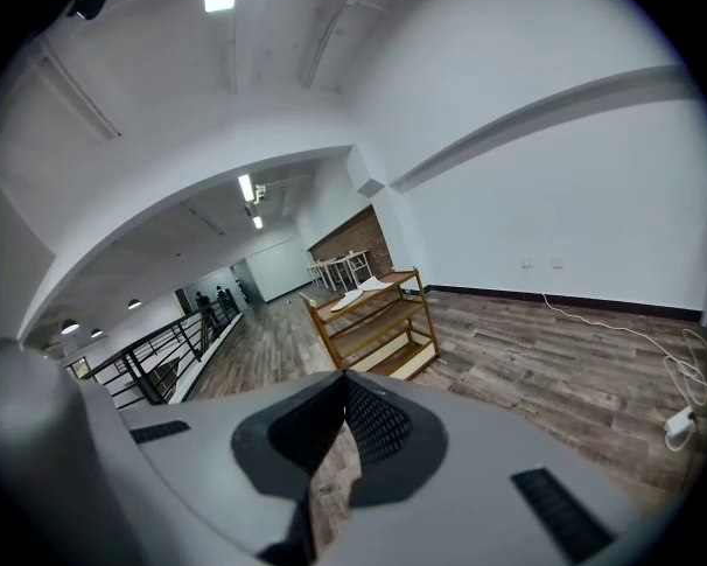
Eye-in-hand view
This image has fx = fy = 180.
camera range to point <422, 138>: 1.34 m
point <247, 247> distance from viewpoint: 5.46 m
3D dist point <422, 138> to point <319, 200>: 3.06 m
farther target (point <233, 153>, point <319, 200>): point <319, 200>
